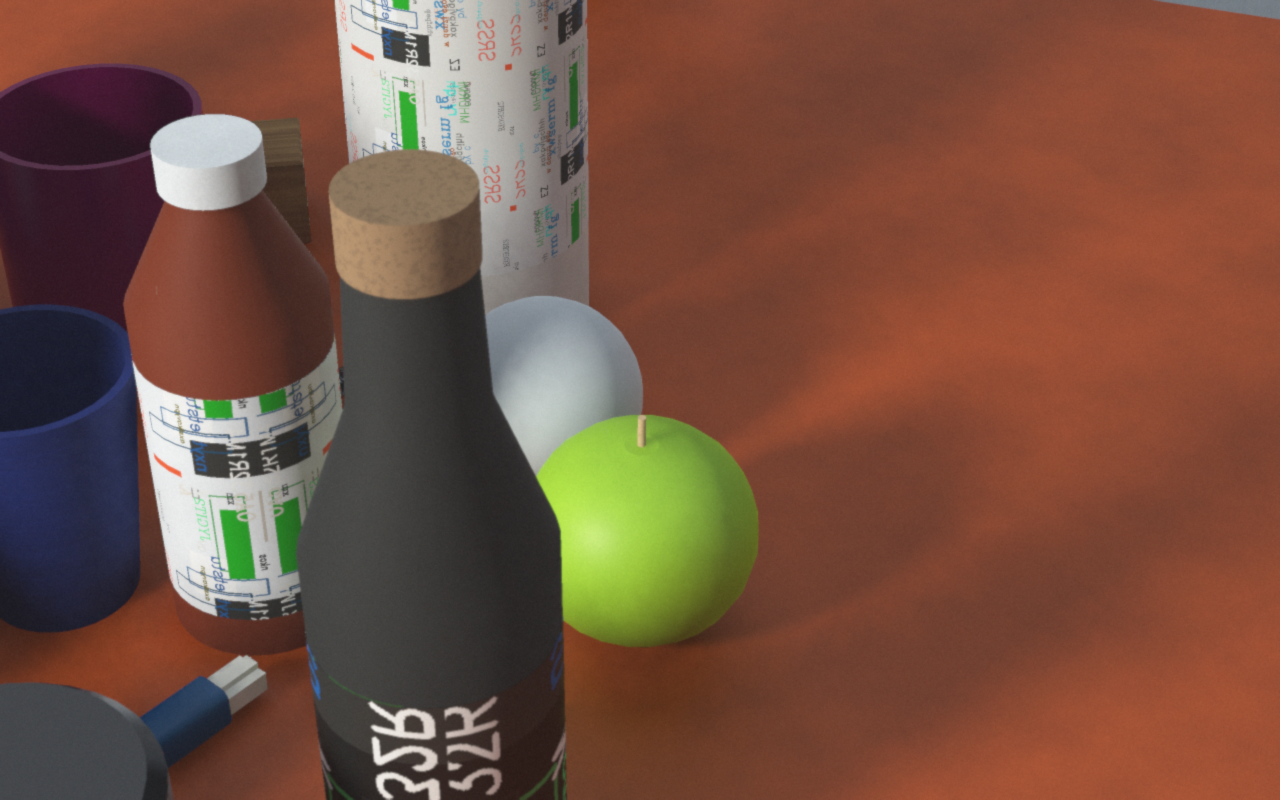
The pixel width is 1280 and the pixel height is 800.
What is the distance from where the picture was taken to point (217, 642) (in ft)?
2.052

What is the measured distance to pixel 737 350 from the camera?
760 millimetres

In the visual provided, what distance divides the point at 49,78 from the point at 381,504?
15.62 inches

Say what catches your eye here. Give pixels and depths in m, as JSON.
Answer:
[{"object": "bottle", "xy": [231, 385], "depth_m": 0.564}]

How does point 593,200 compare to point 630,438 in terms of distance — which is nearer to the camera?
point 630,438

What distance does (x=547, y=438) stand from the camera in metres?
0.650

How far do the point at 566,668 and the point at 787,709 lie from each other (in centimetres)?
6.9

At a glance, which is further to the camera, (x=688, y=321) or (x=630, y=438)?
(x=688, y=321)

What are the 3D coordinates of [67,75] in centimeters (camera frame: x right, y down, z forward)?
(-21.6, -12.2, 76.1)

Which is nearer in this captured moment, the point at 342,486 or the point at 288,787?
the point at 342,486

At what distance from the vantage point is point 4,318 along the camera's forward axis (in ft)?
2.052

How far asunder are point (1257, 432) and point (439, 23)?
0.322m

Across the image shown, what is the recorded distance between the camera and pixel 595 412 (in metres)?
0.652

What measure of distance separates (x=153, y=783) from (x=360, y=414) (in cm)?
9.4

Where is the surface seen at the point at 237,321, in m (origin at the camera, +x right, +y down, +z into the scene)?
(-0.111, -0.022, 0.557)

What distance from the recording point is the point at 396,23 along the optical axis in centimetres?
67.1

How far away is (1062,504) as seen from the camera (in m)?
0.688

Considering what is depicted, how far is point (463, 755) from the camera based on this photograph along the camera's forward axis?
18.04 inches
